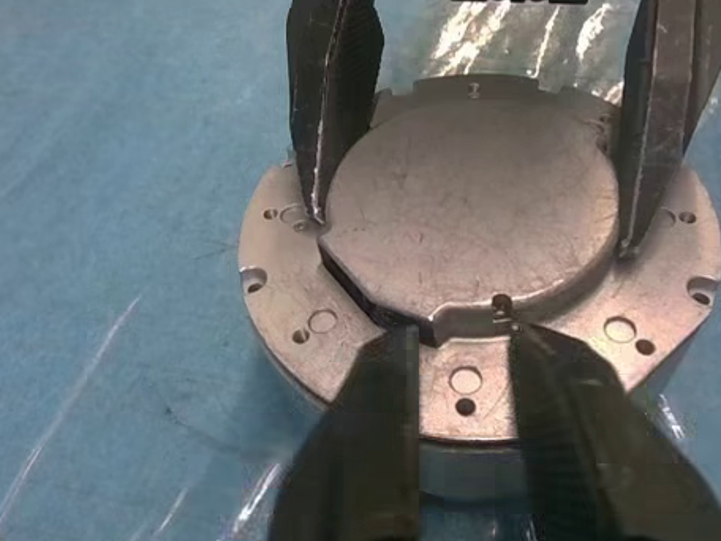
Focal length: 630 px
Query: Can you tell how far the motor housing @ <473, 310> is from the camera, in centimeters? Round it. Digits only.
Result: 10
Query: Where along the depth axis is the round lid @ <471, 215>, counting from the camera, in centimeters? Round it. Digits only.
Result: 11
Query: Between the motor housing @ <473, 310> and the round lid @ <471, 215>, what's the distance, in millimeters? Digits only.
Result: 19
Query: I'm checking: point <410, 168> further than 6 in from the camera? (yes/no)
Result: No.
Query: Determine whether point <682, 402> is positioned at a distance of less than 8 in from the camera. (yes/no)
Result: Yes.
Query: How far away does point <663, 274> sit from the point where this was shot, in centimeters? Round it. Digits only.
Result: 11
